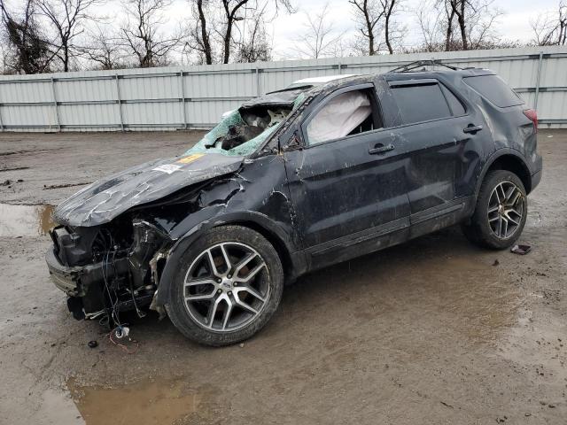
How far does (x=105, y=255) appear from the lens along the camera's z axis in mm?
3076

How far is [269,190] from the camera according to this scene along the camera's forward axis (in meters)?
3.28

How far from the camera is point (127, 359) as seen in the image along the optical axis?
3111 millimetres

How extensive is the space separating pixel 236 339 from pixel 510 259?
2837 millimetres

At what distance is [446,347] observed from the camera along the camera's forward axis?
9.95 ft

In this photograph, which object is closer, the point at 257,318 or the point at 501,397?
the point at 501,397

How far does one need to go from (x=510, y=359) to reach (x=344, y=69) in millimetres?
14168

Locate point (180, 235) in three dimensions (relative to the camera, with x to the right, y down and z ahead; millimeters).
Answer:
(-667, 152, 2975)

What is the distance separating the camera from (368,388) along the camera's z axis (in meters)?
2.67

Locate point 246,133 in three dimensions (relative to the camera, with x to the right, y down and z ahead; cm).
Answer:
(-35, -75, 435)

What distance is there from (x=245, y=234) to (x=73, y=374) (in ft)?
4.69

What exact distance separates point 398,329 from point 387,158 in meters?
1.36

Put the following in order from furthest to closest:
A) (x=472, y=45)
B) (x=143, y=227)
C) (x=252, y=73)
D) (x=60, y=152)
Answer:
1. (x=472, y=45)
2. (x=252, y=73)
3. (x=60, y=152)
4. (x=143, y=227)

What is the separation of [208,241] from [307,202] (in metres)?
0.82

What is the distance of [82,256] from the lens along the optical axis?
3.05m

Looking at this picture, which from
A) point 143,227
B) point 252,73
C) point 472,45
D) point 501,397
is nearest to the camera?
point 501,397

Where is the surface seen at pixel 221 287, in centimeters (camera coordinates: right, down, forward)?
(-42, 51, 316)

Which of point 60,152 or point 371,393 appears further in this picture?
point 60,152

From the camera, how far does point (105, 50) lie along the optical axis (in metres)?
31.2

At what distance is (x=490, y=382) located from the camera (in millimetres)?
2660

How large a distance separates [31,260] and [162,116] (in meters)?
14.5

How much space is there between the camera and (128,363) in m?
3.06

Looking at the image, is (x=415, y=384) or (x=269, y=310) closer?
(x=415, y=384)
